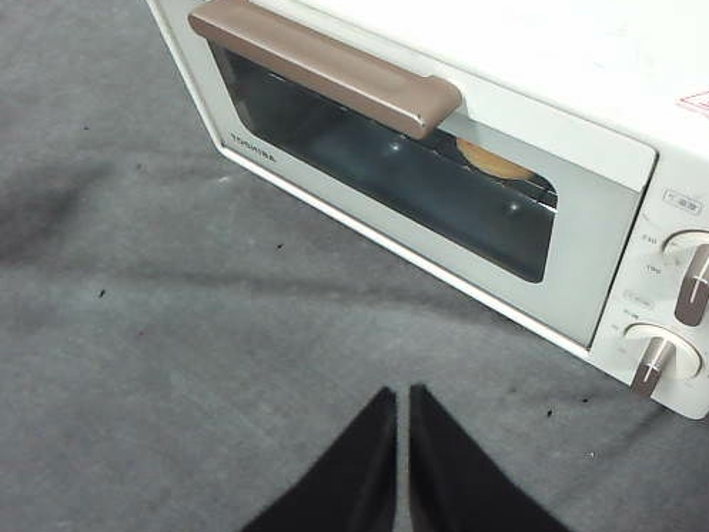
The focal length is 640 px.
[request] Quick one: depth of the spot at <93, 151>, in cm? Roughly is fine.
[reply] 55 centimeters.
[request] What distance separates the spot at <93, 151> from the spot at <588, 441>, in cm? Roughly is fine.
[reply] 44 centimeters.
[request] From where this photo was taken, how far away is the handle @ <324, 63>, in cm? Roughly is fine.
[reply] 28 centimeters.
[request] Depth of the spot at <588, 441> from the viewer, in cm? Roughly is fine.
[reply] 36 centimeters.
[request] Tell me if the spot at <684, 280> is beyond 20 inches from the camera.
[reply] No.
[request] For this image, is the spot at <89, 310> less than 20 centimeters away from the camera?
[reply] No.
